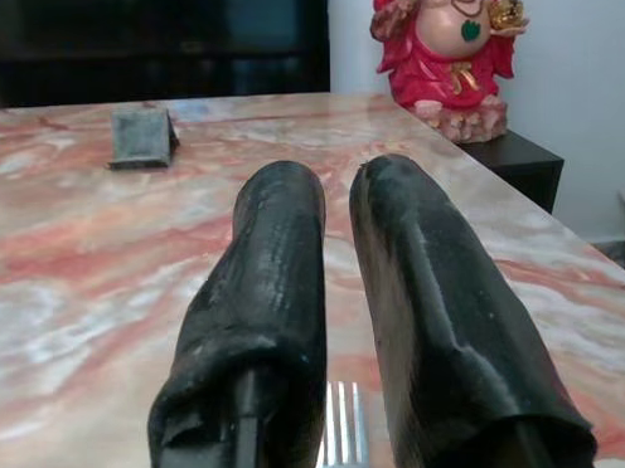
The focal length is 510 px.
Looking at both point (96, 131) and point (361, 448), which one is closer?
point (361, 448)

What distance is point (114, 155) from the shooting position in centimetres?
53.3

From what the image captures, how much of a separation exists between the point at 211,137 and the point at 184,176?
0.133 m

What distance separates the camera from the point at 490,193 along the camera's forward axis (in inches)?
18.33

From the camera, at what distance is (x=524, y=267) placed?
34.9 cm

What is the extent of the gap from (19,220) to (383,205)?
43.4cm

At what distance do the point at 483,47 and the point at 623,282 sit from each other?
90.2 cm

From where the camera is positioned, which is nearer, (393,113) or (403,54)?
(393,113)

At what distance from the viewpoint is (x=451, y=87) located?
1099 millimetres

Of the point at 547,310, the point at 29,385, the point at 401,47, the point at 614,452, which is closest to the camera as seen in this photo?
the point at 614,452

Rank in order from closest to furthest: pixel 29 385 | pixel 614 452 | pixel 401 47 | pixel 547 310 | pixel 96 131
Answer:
pixel 614 452
pixel 29 385
pixel 547 310
pixel 96 131
pixel 401 47

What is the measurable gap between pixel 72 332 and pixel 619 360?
0.307 m

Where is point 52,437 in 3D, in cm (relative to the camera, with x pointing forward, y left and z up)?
(22.6, 11.9, -9.3)

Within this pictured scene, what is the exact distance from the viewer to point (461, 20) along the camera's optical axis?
103.9cm

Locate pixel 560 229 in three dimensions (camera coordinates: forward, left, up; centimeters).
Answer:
(39.7, -19.9, 0.4)

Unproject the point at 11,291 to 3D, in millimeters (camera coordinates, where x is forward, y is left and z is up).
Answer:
(334, 200, -38)

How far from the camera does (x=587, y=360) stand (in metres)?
0.261

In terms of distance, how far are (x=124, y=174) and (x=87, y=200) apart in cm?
6.5

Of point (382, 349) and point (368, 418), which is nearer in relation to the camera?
point (382, 349)

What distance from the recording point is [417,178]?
89mm

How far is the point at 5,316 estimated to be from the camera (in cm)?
30.9

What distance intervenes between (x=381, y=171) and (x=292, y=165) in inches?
0.65

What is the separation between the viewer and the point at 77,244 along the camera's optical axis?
1.278ft
